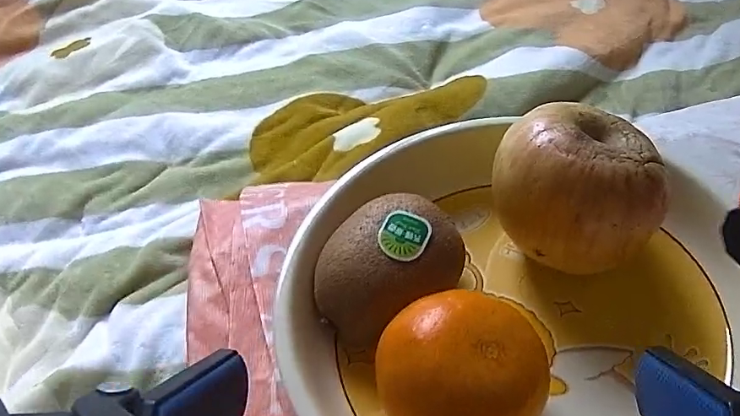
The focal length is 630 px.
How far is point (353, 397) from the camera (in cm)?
22.1
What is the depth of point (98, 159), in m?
0.614
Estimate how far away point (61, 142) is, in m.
0.634
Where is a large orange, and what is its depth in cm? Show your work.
Position in the image: (460, 363)
Edges: (375, 365), (549, 381)
Span in pixels = sqrt((549 - 375)^2 + (381 - 365)^2) = 175 px
True span: about 5.6 cm
Distance from the camera = focal length * true span / span in pixels = 630 * 5.6 / 175 = 20.2 cm
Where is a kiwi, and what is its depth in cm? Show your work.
Position in the image: (361, 287)
Edges: (318, 311), (448, 218)
Span in pixels = sqrt((448 - 318)^2 + (311 - 218)^2) = 160 px
True span: about 6.1 cm
Distance from the camera = focal length * true span / span in pixels = 630 * 6.1 / 160 = 24.0 cm
